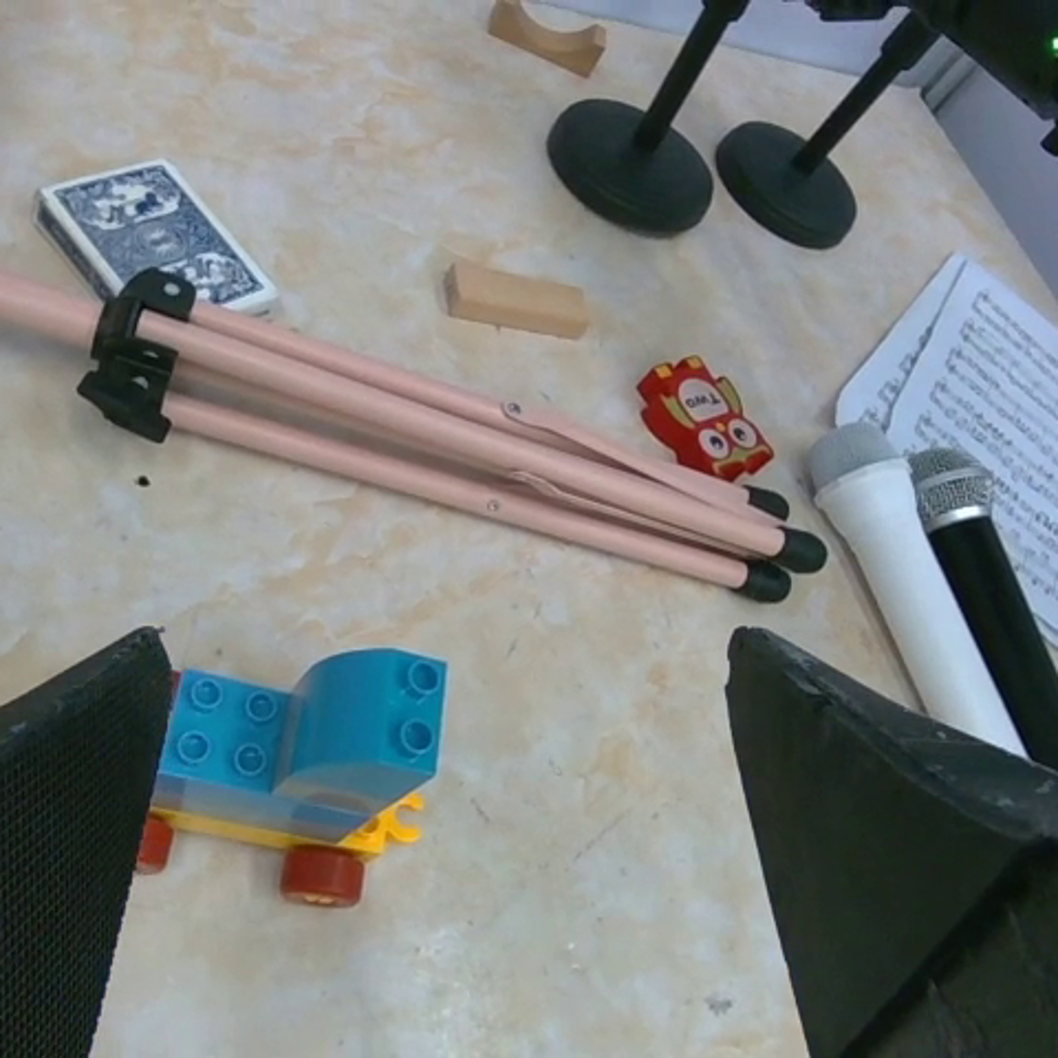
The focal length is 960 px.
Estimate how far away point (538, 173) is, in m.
0.575
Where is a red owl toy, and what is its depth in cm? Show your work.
Pixel: (697, 419)
Opposite edges: (652, 369), (754, 471)
Size in the image = √((754 − 652)² + (471 − 369)²) = 144 px
True size ≈ 7.4 cm
Distance = focal length × true size ÷ size in the image = 960 × 7.4 ÷ 144 = 49.3 cm
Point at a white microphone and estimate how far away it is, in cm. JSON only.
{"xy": [858, 474], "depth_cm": 48.7}
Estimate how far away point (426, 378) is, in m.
0.422
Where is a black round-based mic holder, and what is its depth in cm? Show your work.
Pixel: (644, 188)
Opposite edges: (554, 123), (703, 213)
Size in the image = √((703 − 554)² + (213 − 123)²) = 174 px
True size ≈ 10.8 cm
Distance = focal length × true size ÷ size in the image = 960 × 10.8 ÷ 174 = 59.6 cm
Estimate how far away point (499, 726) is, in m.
0.382
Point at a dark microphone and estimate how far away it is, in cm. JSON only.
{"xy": [951, 474], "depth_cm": 50.6}
